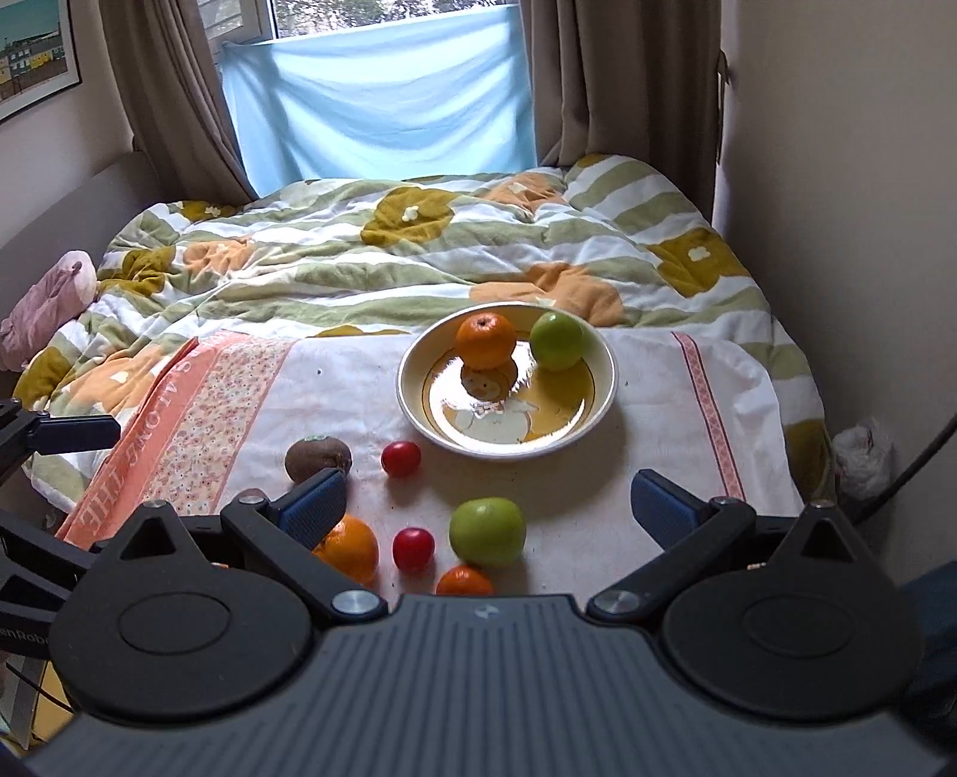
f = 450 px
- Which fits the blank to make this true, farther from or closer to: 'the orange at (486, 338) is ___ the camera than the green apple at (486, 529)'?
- Farther from.
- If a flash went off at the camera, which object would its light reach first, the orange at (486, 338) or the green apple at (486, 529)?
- The green apple.
